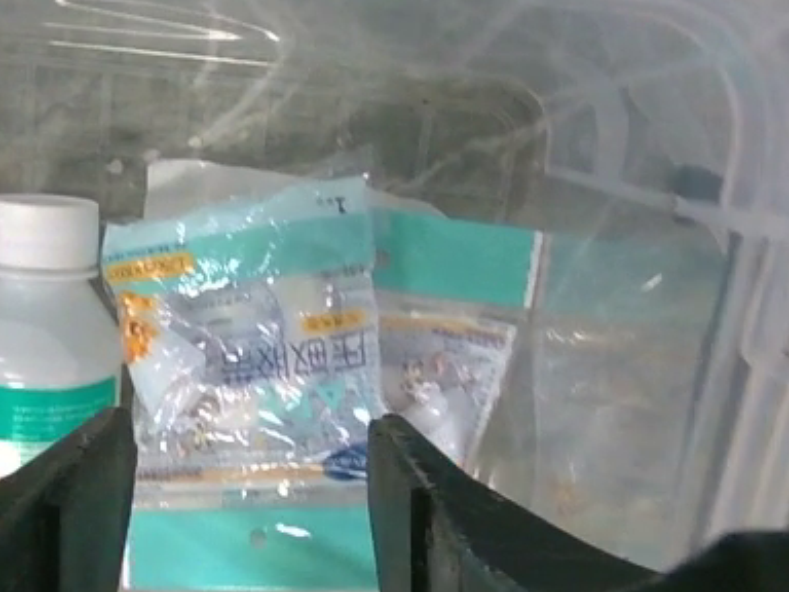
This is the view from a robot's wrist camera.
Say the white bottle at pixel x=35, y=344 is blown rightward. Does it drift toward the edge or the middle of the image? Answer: the middle
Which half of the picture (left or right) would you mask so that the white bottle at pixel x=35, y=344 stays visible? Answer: right
